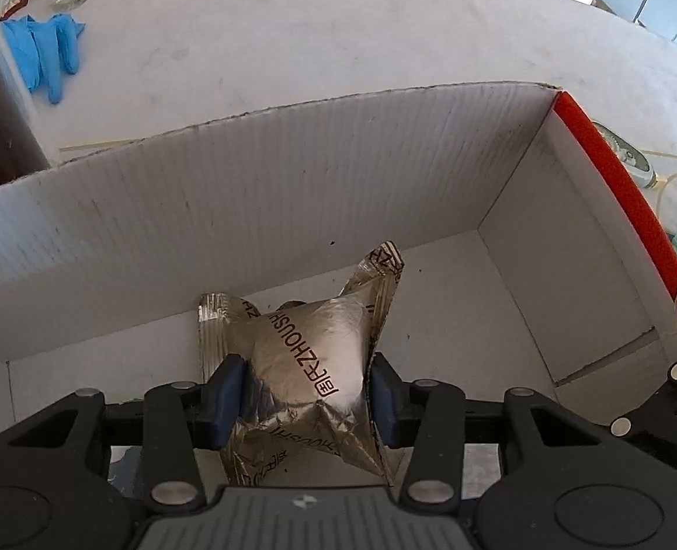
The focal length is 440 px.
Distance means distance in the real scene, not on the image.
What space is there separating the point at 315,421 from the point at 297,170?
0.083 m

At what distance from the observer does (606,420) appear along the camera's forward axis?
0.170 metres

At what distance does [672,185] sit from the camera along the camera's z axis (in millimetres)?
304

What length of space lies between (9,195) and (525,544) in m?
0.148

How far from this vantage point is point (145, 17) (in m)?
0.314

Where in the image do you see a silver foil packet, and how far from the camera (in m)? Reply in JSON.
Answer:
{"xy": [302, 367], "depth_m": 0.132}

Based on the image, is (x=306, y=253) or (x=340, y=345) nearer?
(x=340, y=345)

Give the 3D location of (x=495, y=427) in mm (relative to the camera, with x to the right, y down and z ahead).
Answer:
(37, 35, 93)

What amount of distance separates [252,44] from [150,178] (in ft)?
0.776

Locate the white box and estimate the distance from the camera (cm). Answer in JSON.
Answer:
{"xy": [250, 174], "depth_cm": 14.0}

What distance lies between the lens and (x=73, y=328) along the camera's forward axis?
0.565ft

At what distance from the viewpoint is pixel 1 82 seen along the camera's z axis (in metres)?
0.108

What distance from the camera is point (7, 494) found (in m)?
0.048

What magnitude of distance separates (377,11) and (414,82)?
10.7 cm

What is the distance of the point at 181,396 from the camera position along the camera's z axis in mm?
93

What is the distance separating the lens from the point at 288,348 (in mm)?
136

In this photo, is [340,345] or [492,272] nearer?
[340,345]

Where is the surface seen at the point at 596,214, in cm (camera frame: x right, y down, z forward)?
(10.4, -2.3, 15.2)

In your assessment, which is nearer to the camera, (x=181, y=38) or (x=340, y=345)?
(x=340, y=345)
